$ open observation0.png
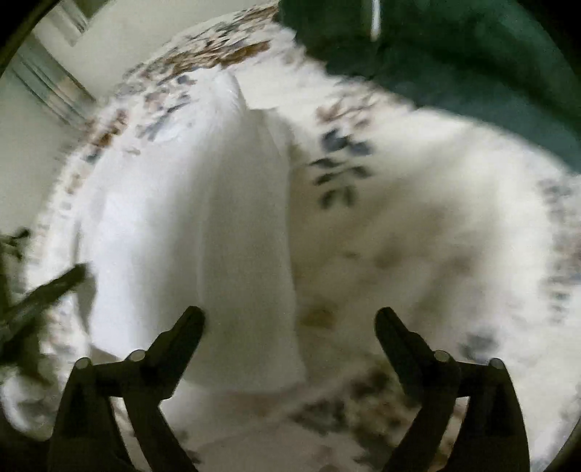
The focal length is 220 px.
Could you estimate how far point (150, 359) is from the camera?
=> 0.063 meters.
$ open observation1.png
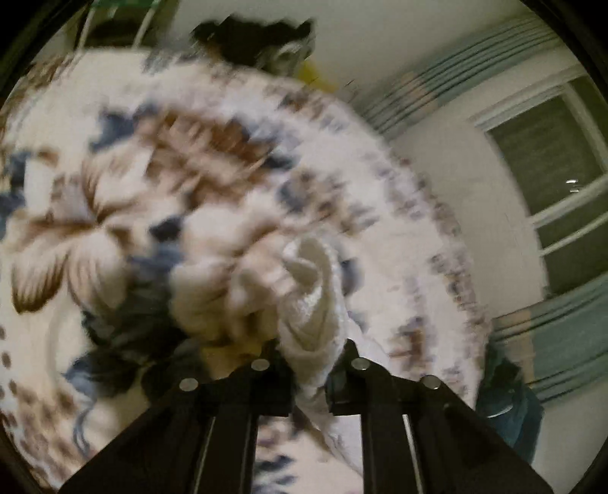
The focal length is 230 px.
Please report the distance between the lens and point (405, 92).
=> 1.251 meters.
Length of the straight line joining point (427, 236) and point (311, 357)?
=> 0.625 meters.
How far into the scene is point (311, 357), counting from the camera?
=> 0.076 meters.
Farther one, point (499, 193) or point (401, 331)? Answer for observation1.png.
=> Point (499, 193).
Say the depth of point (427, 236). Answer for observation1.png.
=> 0.594 meters.
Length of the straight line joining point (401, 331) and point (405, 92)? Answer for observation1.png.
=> 1.682 meters.
